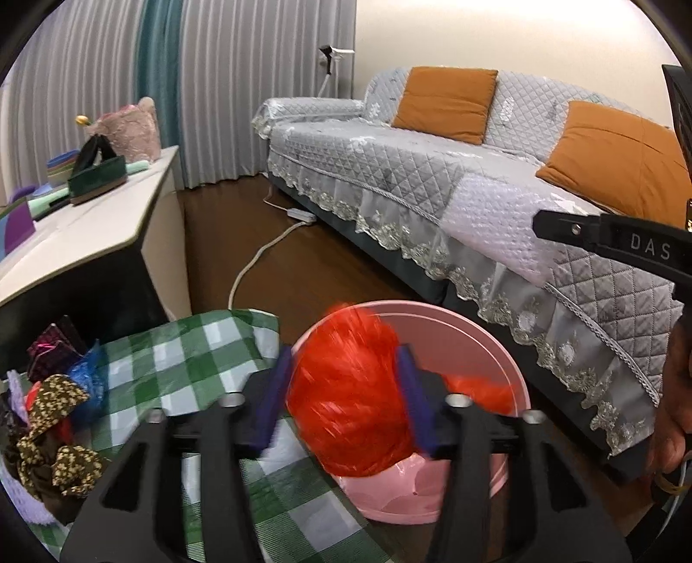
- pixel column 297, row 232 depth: 1.10 m
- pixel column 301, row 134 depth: 0.99 m
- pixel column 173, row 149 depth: 0.78 m
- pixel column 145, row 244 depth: 0.20 m
